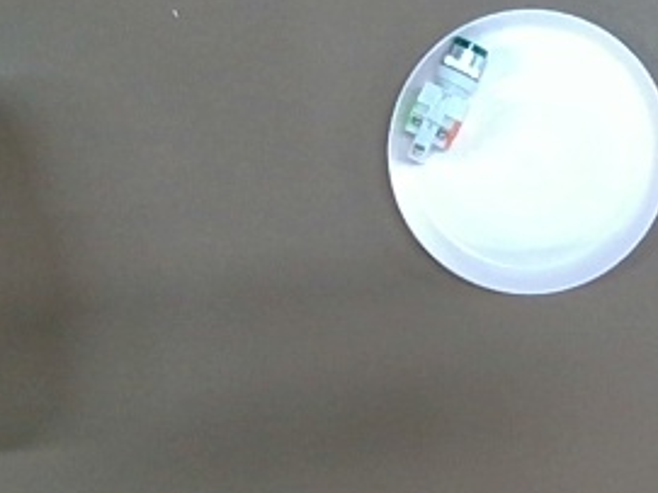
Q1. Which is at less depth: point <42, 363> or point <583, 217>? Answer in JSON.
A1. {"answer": "point <583, 217>"}

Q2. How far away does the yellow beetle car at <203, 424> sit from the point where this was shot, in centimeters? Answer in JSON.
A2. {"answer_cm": null}

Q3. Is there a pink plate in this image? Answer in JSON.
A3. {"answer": true}

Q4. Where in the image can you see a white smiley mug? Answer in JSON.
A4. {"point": null}

